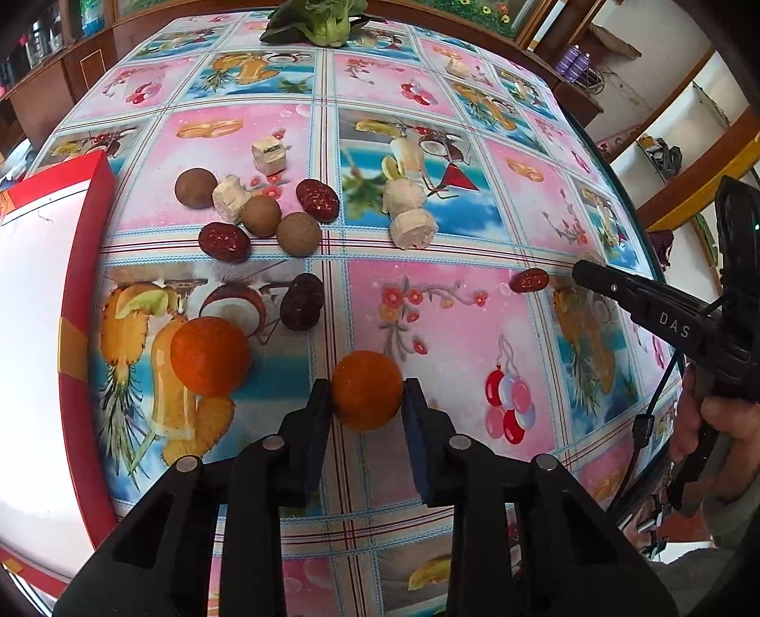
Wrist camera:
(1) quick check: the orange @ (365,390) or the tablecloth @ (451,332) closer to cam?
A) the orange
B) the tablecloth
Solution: A
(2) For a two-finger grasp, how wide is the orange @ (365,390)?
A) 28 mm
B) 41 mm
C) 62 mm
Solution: A
